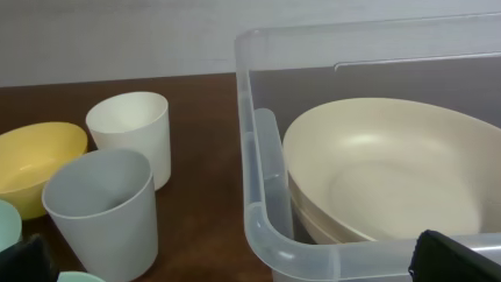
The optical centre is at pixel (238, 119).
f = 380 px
hey, could you tell me where the cup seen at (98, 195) is compared to the gripper's fingertips? i'd like x, y, z in meters, with the camera's axes being x right, y down, z forward.
(-0.110, 0.026, 0.204)
